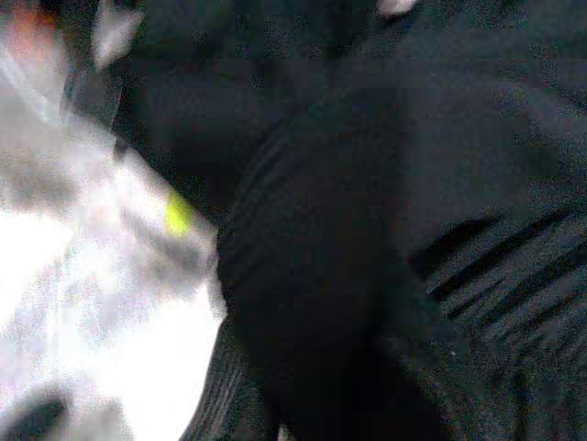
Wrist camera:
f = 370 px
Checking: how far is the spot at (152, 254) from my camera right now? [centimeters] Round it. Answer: 81 centimeters
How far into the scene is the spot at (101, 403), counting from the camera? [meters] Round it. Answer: 0.66 meters
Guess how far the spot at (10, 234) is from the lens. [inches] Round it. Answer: 30 inches
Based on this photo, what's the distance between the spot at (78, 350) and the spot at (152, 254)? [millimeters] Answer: 227 millimeters
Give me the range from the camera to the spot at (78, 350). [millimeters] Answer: 695 millimeters
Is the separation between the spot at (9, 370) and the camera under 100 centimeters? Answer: Yes
